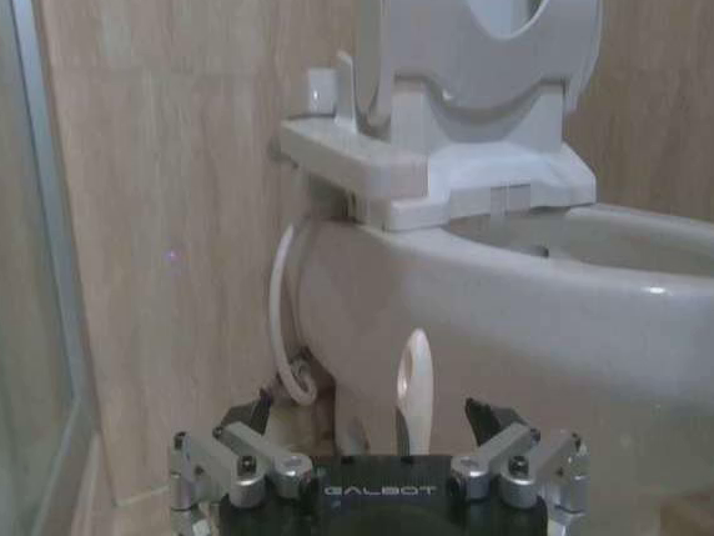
Q1. Is the point at (499,120) located more distant from the camera compared to the point at (265,145)? Yes or no?
A1. no

Q2. Is the point at (689,310) located more distant from the camera compared to the point at (144,467)? Yes or no?
A2. no

Q3. Is the point at (237,83) located more distant from the camera compared to the point at (3,510)? Yes or no?
A3. yes

Q4. Work out how far the point at (147,179) is from the camera's viewpoint. Give it in inches.
A4. 24.5 inches

Q5. Measure how far the point at (144,467) and the point at (147,179) are from each other. Give it in inches.
A5. 14.1 inches

Q6. Q: distance between the point at (237,83) and the point at (265,145)? Give it in inches.
A6. 3.4 inches

Q7. Measure the straight-line distance from the point at (499,120) to the point at (3,510). Give it in inches.
A7. 26.8 inches

